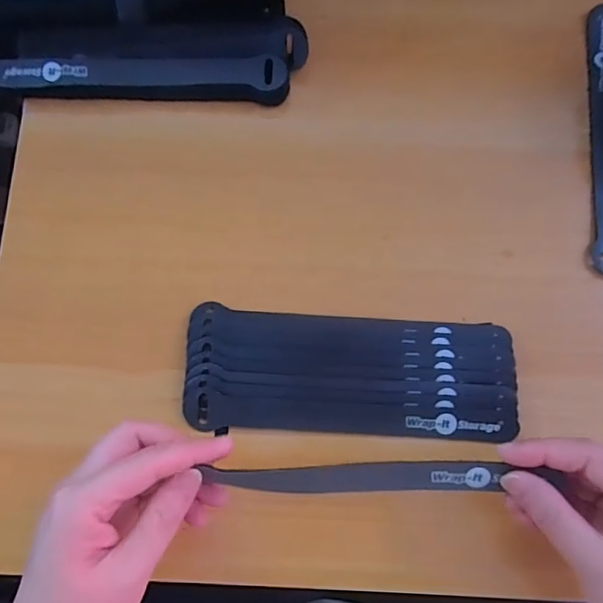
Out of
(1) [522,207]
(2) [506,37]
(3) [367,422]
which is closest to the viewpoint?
(3) [367,422]

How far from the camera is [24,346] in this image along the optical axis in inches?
13.13

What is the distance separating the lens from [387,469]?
282 mm

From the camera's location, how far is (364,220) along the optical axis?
0.36m

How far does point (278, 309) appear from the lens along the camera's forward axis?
335 mm

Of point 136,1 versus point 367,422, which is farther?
point 136,1

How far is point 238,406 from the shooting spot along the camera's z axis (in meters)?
0.32

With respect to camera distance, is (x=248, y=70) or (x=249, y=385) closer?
(x=249, y=385)

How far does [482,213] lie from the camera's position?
1.151 feet

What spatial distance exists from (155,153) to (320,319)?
166mm

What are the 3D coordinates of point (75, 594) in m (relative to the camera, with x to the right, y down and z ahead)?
(-0.098, 0.127, 0.224)

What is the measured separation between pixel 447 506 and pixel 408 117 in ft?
0.98

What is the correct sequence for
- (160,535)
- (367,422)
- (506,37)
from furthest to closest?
(506,37), (367,422), (160,535)

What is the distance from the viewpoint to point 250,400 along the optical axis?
31.7cm

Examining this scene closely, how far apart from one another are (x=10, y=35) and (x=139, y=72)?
104mm

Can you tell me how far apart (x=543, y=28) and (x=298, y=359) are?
0.33m

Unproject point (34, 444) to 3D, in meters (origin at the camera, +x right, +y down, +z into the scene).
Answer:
(-0.167, 0.090, 0.323)

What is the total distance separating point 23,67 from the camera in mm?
366

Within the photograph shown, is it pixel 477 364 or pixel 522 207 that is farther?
pixel 522 207

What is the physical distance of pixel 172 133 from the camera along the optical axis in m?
0.37

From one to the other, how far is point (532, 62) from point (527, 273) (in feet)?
0.55

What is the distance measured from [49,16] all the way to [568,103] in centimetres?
38.4

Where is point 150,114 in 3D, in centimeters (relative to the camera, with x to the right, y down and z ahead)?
(-11.0, -13.5, 37.2)
